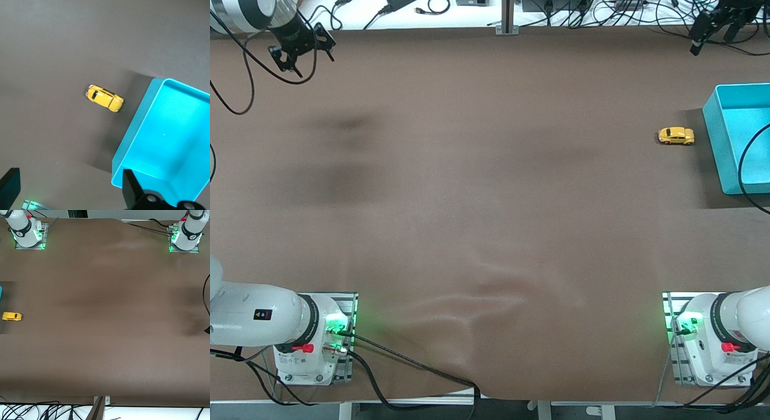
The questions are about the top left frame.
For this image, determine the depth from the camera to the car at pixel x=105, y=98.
Around 49.1 centimeters.
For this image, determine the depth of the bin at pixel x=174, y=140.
Around 54.2 centimeters.
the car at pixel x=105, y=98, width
I'd put it at 4.6 centimeters.
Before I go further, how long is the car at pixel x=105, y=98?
Maybe 10.9 centimeters.
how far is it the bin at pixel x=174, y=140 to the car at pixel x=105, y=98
Best guess: 26.1 centimeters.
